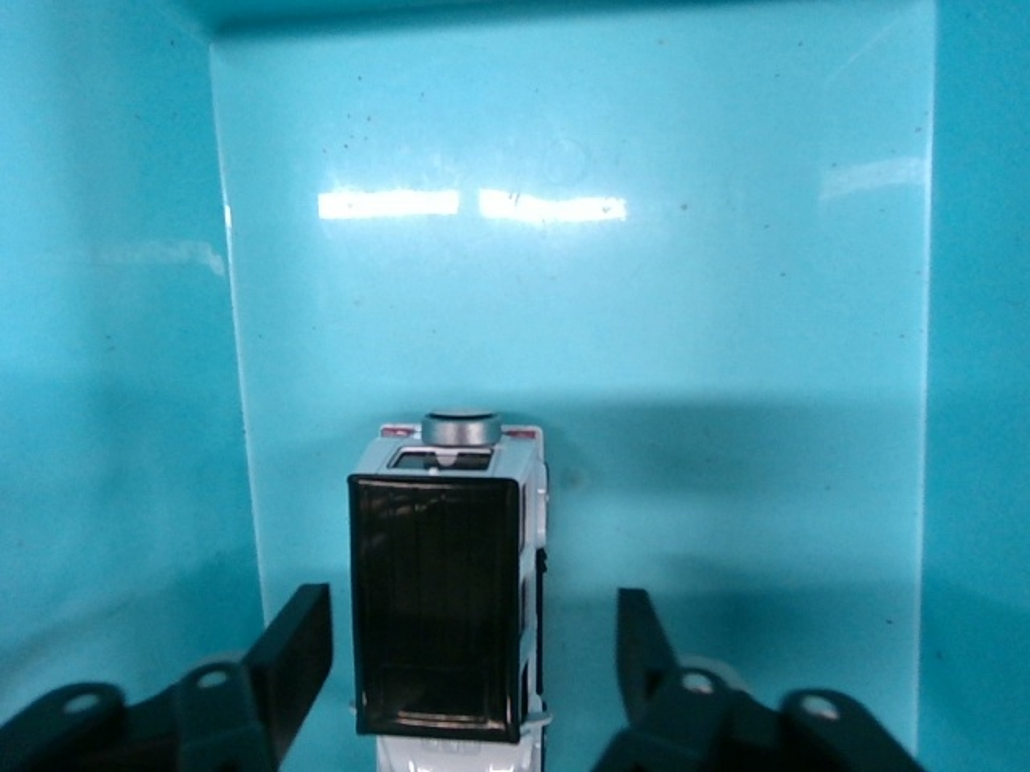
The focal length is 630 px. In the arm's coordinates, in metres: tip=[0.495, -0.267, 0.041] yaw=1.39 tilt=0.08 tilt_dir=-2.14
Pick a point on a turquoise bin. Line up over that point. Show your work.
Turquoise bin: at (713, 240)
Spot straight below the gripper: (477, 615)
Gap right in the picture: about 0.069 m
Gap up in the picture: about 0.101 m
Picture right, in the arm's axes = (cos(yaw), sin(yaw)) = (cos(1.39), sin(1.39)) = (0.180, 0.984)
Picture up, in the arm's axes = (-sin(yaw), cos(yaw)) = (-0.984, 0.180)
Move = gap right * picture right + gap up * picture up = 0.069 * (0.180, 0.984) + 0.101 * (-0.984, 0.180) = (-0.087, 0.086) m
Target = tip + move = (0.495, -0.267) + (-0.087, 0.086) = (0.408, -0.181) m
Length of the move = sqrt((-0.087)^2 + 0.086^2) = 0.122 m
Lined up before the move (within 0.02 m)? 0.122 >= 0.02, so no
